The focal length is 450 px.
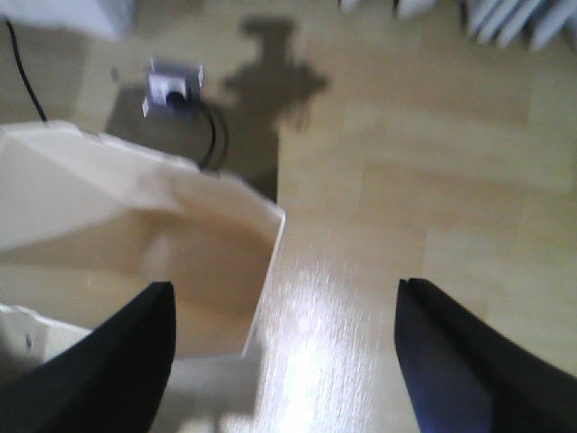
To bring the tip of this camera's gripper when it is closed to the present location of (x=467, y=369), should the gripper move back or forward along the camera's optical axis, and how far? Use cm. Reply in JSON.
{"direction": "back", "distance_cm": 4.1}

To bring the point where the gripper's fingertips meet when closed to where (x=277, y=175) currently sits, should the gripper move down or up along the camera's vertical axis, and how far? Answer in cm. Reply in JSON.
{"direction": "up", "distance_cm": 8.6}

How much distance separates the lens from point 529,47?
1.048 metres

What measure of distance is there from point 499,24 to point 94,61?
35.90 inches

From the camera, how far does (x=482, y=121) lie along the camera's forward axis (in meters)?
1.014

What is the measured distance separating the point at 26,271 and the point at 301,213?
1.859ft

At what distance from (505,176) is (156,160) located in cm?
77.9

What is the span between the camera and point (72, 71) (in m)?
1.025

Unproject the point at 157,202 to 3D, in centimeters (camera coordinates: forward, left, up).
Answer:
(68.7, 20.5, -0.3)

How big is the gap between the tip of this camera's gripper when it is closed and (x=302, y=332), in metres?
0.830

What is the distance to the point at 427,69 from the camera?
40.81 inches

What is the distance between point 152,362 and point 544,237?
1039 millimetres

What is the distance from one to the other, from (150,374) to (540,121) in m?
1.115

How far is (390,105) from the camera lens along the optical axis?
101.9 centimetres

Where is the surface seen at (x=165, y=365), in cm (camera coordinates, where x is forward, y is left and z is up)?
(10.5, 2.9, -3.9)

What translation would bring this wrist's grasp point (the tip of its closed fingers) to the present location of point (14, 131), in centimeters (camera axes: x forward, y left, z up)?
(38.0, 30.8, 10.8)

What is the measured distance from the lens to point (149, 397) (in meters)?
0.096

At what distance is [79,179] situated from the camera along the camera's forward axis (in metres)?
0.583

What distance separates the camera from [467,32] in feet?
3.456

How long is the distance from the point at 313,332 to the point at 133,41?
770 millimetres

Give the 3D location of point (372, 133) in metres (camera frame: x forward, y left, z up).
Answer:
(1.006, -0.185, 0.151)

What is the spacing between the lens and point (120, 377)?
80 mm
